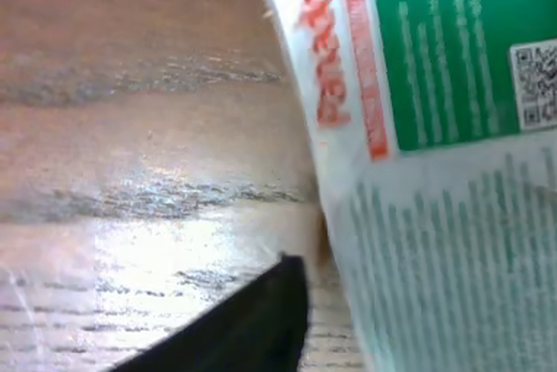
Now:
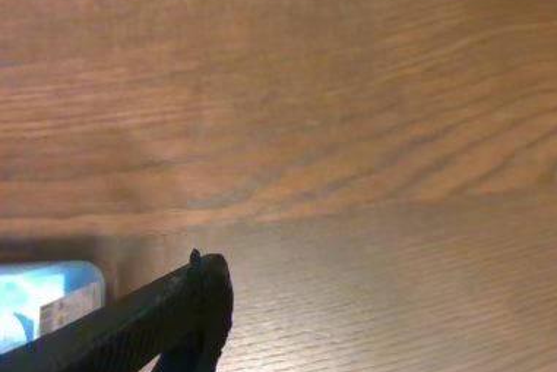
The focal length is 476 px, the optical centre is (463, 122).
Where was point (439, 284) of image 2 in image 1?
out of view
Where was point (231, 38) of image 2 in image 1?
out of view
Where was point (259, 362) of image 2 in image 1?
out of view
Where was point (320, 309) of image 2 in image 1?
out of view
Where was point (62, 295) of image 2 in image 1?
out of view
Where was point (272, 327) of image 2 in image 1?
out of view
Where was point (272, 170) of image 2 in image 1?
out of view
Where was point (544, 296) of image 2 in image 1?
out of view
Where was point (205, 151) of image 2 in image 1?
out of view
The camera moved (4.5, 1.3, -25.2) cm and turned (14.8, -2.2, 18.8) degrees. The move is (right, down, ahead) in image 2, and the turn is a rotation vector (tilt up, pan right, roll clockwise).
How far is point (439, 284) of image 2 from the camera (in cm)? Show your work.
Match in image 1: out of view, so can't triangulate
Depth ≈ 33.8 cm
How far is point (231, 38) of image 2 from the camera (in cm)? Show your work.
Match in image 1: out of view, so can't triangulate
Depth ≈ 34.3 cm
